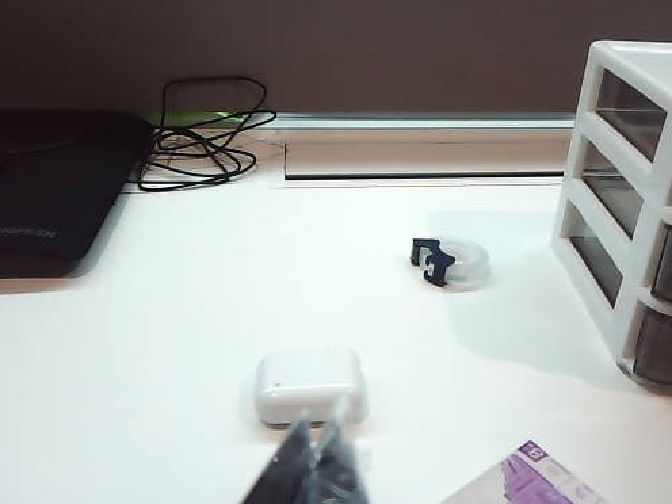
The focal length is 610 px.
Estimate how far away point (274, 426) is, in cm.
30.4
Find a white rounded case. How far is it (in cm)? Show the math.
Position in the image: (309, 385)
Endpoints: (255, 389), (365, 385)
Apparent span = sqrt((365 - 255)^2 + (389 - 385)^2) = 110 px
True span ≈ 5.4 cm
Depth = focal length * true span / apparent span = 610 * 5.4 / 110 = 29.9 cm
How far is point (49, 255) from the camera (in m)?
0.400
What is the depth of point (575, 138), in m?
0.431
